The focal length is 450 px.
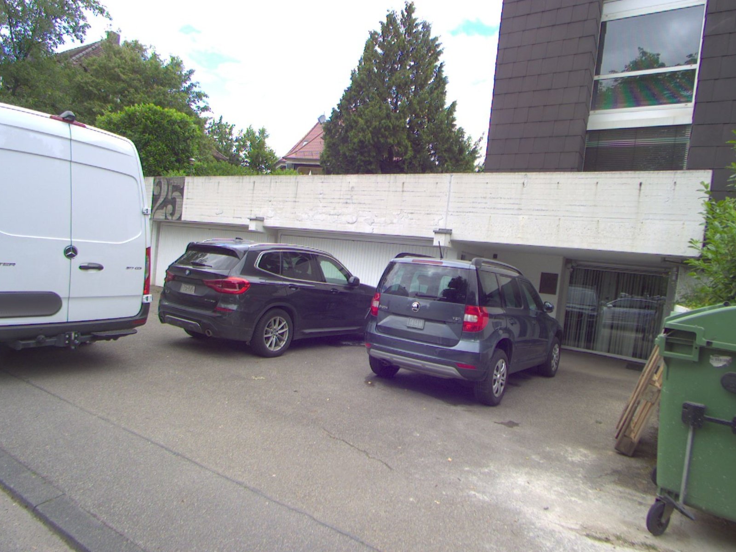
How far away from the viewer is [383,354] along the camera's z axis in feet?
18.0

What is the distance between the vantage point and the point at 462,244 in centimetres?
980

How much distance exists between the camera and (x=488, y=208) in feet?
29.2

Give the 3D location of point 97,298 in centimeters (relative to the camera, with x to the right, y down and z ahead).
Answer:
(-297, 24, 508)

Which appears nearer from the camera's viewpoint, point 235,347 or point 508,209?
point 235,347

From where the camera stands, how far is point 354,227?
10.6 m

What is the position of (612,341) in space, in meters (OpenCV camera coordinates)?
(5.57, 1.43, 10.16)

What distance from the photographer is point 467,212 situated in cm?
913

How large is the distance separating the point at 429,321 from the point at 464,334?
440 millimetres

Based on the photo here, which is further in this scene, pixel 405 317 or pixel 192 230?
pixel 192 230

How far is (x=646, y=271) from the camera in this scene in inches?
384

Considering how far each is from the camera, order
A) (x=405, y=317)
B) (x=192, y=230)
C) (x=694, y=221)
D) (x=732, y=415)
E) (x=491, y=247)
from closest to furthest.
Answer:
(x=732, y=415) → (x=405, y=317) → (x=694, y=221) → (x=491, y=247) → (x=192, y=230)

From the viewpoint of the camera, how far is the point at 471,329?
198 inches

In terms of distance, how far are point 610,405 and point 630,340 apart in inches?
196

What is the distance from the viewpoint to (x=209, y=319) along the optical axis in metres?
6.15

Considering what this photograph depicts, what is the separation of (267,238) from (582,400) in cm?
939

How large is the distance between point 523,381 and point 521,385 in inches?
9.4

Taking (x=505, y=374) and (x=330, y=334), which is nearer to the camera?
(x=505, y=374)

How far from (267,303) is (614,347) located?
8.08 metres

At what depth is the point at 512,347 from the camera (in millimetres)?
5569

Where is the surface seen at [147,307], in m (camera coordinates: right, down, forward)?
(-2.63, 0.36, 5.51)

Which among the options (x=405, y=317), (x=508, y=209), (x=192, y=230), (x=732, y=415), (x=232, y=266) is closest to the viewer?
(x=732, y=415)

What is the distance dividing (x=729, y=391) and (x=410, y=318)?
130 inches
